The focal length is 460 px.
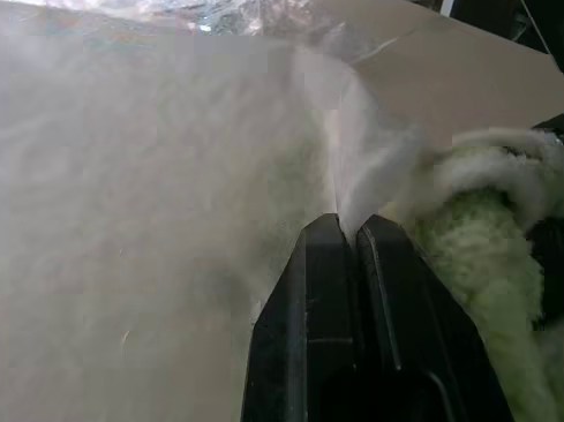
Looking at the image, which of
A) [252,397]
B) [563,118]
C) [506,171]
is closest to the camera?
[252,397]

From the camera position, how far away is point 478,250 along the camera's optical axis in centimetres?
8.7

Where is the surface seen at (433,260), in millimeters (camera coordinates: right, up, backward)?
(31, -10, -93)

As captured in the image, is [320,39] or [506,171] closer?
[506,171]

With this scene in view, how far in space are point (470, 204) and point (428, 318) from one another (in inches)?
1.46

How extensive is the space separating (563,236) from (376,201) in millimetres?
56

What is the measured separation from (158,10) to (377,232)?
361 millimetres

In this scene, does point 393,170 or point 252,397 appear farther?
point 393,170

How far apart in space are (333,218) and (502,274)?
34 mm

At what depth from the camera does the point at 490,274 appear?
0.09 meters

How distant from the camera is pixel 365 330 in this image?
65 millimetres

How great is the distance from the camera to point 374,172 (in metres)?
0.10

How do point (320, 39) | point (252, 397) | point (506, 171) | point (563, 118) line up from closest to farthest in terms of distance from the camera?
1. point (252, 397)
2. point (506, 171)
3. point (563, 118)
4. point (320, 39)

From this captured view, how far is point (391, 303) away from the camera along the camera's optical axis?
64 mm

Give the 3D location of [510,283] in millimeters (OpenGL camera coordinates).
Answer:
(44, -14, -85)

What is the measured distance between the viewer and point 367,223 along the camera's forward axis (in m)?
0.09

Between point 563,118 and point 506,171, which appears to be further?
point 563,118

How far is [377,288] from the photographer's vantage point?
6.7cm

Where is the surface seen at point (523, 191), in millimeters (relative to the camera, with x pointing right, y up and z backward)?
(51, 4, -93)

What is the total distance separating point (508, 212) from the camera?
9.1 cm

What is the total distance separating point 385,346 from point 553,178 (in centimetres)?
6.8

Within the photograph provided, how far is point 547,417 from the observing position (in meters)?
0.07
